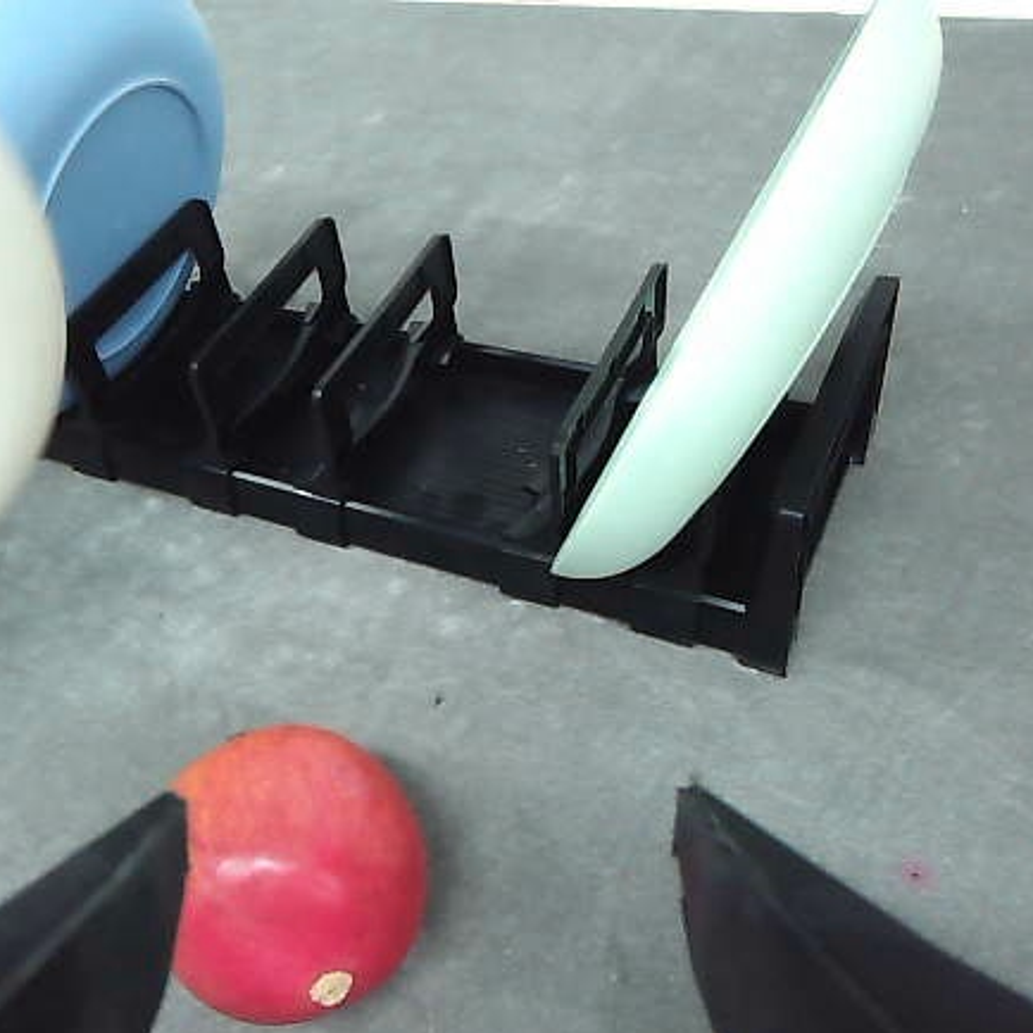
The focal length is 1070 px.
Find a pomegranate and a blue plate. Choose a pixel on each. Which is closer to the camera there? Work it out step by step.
Pomegranate: pixel (293, 874), depth ≈ 27.4 cm
Blue plate: pixel (134, 141), depth ≈ 41.8 cm
Depths: 27.4 < 41.8
Closer to the camera: pomegranate
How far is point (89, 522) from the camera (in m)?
0.471
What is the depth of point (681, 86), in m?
0.623
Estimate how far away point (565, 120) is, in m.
0.621
